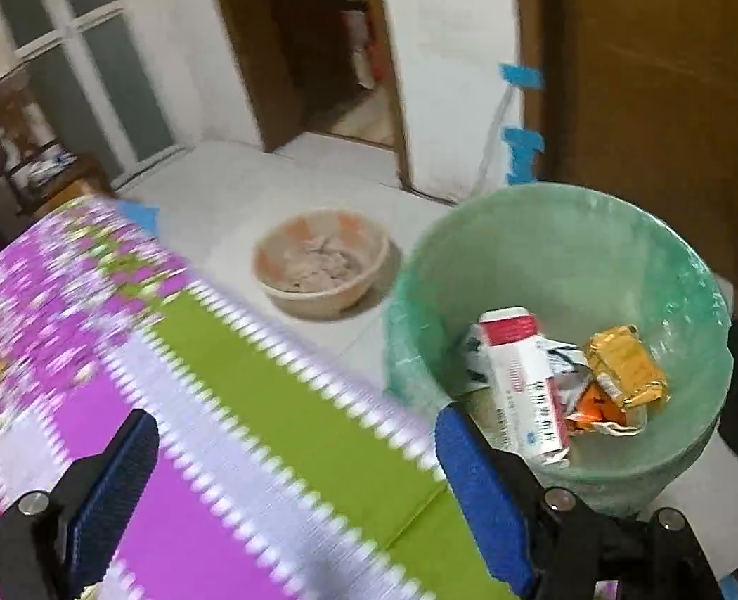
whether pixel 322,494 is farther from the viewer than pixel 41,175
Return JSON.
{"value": false}

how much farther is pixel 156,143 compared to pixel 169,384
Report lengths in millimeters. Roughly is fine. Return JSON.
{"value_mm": 1987}

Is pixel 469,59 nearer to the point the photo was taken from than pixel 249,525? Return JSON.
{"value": false}

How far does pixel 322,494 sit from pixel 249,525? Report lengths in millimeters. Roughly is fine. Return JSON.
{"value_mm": 37}

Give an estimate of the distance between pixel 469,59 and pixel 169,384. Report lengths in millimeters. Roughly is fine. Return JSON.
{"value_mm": 1248}

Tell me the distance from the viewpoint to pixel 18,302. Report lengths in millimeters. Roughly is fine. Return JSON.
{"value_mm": 327}

